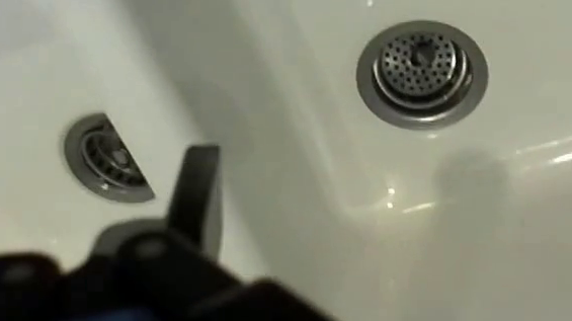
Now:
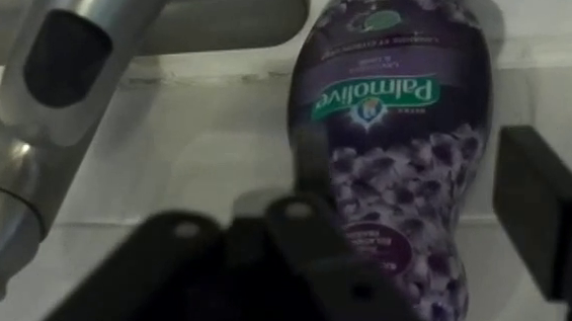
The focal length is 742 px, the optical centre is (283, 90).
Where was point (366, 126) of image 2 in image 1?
out of view
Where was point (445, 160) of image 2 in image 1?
out of view
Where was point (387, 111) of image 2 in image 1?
out of view
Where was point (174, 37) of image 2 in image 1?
out of view
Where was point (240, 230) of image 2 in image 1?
on the gripper
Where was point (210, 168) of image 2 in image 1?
out of view
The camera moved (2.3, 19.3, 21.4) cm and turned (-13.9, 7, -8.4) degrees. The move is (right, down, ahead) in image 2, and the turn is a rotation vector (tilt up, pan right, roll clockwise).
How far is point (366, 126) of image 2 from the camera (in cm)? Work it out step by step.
In image 1: out of view, so can't triangulate
Depth ≈ 32.7 cm
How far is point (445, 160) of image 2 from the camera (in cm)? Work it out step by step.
In image 1: out of view, so can't triangulate
Depth ≈ 31.2 cm
